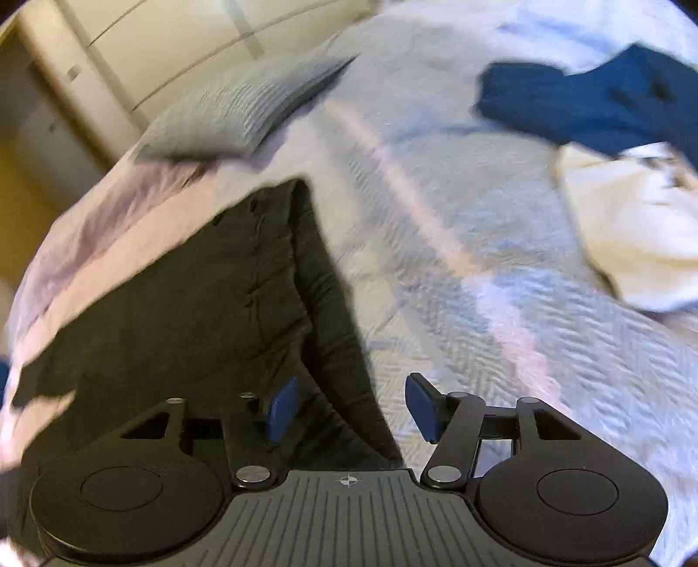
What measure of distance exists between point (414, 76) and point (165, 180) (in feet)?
1.72

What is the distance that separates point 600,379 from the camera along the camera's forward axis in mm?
139

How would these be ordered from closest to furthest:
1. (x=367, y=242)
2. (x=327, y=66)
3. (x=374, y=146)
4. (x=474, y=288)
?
(x=474, y=288) → (x=367, y=242) → (x=374, y=146) → (x=327, y=66)

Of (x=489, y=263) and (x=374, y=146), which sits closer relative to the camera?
(x=489, y=263)

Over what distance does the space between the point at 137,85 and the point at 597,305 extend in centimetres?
215.6

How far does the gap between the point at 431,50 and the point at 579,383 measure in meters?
0.57

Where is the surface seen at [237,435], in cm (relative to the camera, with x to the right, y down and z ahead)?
(-2.8, 3.3, 7.2)

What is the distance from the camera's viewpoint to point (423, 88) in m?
0.41

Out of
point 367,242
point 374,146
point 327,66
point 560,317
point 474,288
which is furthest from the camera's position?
point 327,66

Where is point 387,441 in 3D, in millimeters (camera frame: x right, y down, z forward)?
(19, 76, 165)

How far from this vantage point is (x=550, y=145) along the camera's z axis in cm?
25.7

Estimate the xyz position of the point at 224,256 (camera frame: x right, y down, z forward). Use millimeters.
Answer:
(-135, -48, 324)

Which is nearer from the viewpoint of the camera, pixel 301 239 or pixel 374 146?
pixel 301 239

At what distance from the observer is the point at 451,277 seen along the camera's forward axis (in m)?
0.22

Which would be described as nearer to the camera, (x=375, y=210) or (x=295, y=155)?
(x=375, y=210)

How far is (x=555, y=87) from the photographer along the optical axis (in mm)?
262

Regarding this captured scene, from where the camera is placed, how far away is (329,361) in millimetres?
213

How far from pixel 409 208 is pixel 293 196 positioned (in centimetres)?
13.1

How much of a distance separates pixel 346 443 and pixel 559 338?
0.14 m

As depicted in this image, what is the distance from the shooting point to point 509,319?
18.9cm

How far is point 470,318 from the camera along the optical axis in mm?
200

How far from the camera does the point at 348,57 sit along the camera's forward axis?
1.950 feet
